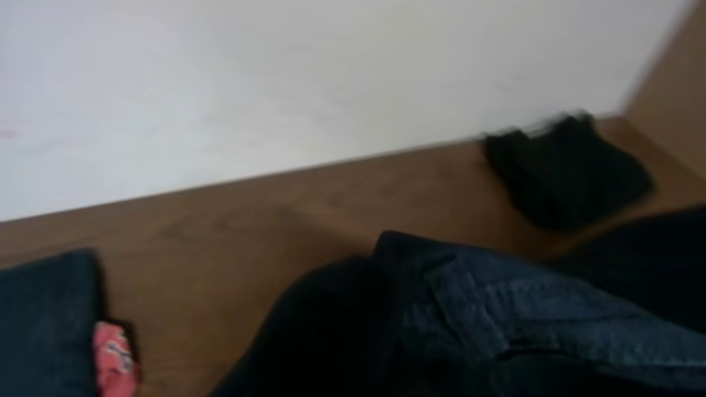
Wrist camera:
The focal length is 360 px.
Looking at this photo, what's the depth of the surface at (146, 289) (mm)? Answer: Roughly 540 millimetres.
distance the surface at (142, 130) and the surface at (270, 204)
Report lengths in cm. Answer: Roughly 23.9 centimetres.
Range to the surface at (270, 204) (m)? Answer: Roughly 0.665 metres.
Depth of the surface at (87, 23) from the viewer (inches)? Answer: Roughly 17.6 inches.
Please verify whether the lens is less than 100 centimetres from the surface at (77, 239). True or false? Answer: True.
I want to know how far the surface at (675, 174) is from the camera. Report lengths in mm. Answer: Roughly 777 millimetres.
